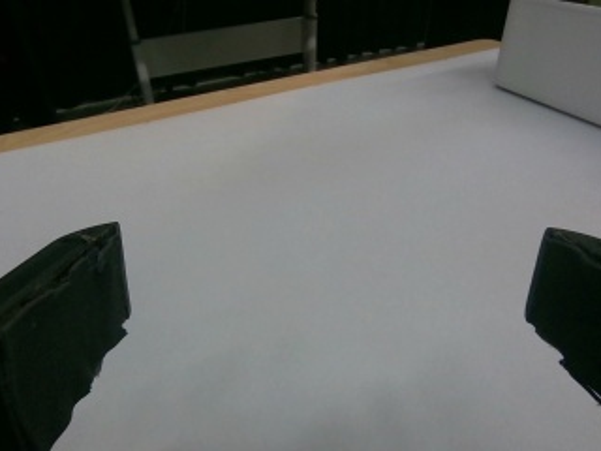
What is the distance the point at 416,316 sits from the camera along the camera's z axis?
0.21 m

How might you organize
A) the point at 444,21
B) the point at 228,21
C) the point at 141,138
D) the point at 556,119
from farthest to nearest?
the point at 228,21 > the point at 444,21 > the point at 556,119 > the point at 141,138

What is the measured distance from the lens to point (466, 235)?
0.27 m

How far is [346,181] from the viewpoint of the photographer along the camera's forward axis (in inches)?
12.46

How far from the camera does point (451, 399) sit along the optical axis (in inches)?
7.06

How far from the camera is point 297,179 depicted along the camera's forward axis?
0.32 meters

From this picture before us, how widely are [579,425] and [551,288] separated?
0.13 m

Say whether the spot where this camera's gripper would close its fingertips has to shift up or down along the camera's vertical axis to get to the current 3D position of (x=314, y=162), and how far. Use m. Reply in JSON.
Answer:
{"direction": "up", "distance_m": 0.060}

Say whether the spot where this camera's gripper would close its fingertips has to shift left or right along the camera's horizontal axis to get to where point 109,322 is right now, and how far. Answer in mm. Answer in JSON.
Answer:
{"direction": "left", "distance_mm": 44}

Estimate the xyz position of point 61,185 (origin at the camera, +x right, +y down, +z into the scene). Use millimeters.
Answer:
(-188, -32, 313)

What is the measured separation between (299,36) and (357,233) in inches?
70.38

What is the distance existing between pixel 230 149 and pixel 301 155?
6.4cm

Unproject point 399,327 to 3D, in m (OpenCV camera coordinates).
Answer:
(0.050, 0.052, 0.209)

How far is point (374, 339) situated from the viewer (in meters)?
0.20

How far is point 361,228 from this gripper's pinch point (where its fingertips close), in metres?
0.16

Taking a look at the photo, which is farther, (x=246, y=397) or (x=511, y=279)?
(x=511, y=279)

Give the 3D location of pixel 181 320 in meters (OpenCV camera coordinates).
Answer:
(-0.062, 0.050, 0.211)

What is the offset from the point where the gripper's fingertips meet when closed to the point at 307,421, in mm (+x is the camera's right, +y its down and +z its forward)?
(-4, 75, 57)

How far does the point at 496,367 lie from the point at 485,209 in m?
0.13

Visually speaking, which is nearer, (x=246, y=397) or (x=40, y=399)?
(x=40, y=399)

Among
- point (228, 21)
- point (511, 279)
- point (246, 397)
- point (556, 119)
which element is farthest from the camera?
point (228, 21)

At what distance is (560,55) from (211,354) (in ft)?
1.36

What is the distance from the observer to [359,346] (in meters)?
0.20

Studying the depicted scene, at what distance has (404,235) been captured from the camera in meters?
0.27

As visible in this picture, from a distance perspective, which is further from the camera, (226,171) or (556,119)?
(556,119)

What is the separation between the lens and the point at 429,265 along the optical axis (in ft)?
0.80

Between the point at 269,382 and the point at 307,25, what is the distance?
1855 mm
